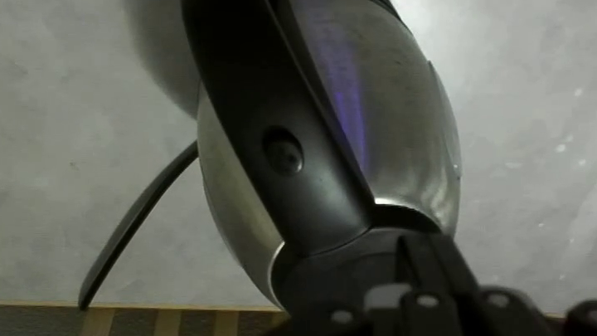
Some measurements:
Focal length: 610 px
Input: Tell me the distance between the camera and the spot at (95, 187). Report lengths in millimeters. Reply in plain English.
Output: The distance from the camera to the spot at (95, 187) is 505 mm.
Input: Need to know the nearer one: the spot at (261, 2) or the spot at (86, 104). Reply in plain English.
Output: Between the spot at (86, 104) and the spot at (261, 2), the nearer to the camera turns out to be the spot at (261, 2).
Input: Say whether the spot at (180, 325) sits closer to the lens than the spot at (447, 263) does. Answer yes or no.
Output: no
Input: distance from camera to the spot at (271, 148) (millimeters)? Reply in plain English.
Output: The camera sees the spot at (271, 148) at a depth of 236 mm.
